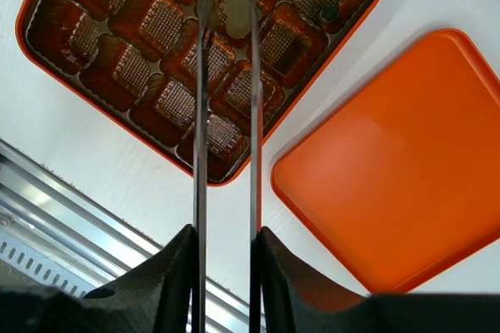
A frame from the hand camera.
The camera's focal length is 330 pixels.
Which direction, right or left, in the camera's frame, would you tell someone to slide the orange lid so it sits level with the gripper side to side?
(1) right (2) left
-> (2)
After exchanging the two side halves of this picture, would the right half contain the part of the tray @ (120,49)?
(1) no (2) yes
-> (2)
Is nudging the orange lid to the left in the camera frame the way to close the gap between it and the gripper?
(1) no (2) yes
-> (2)
